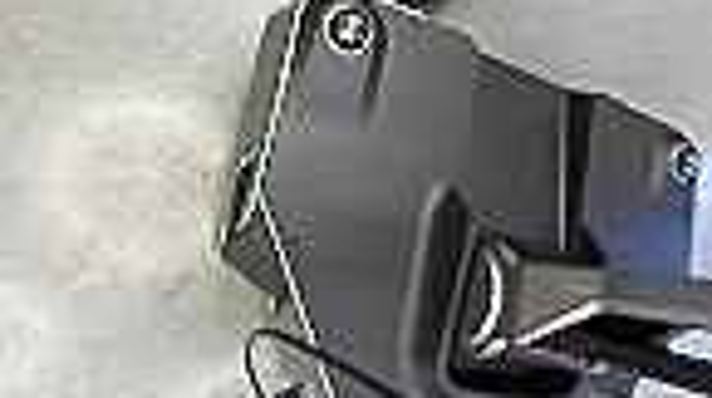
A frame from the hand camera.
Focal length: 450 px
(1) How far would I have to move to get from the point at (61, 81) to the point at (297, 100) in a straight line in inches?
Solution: ~17.3 inches
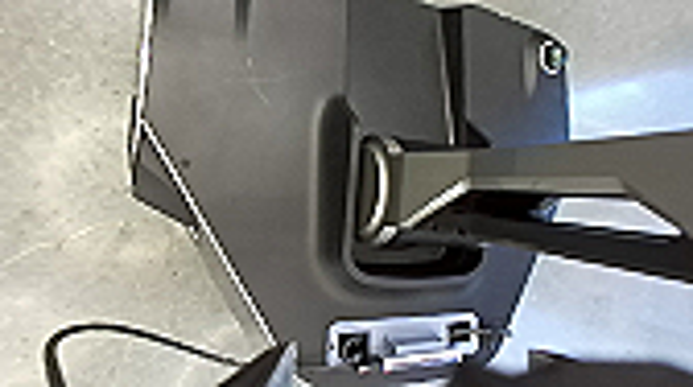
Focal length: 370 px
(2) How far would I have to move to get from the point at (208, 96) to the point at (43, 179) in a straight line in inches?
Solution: ~16.1 inches
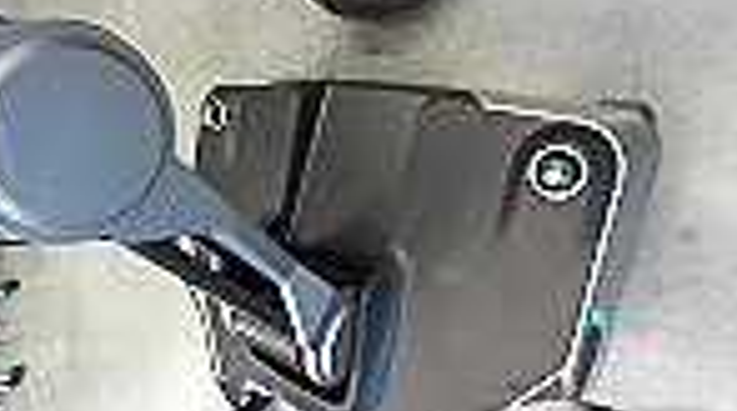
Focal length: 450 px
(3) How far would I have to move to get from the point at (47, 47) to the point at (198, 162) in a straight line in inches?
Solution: ~21.8 inches
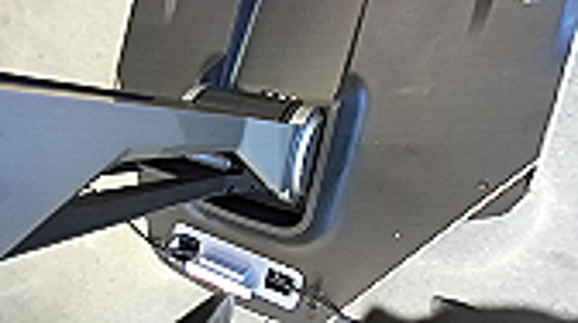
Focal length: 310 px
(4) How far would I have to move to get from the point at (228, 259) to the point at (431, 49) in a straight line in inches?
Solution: ~15.2 inches
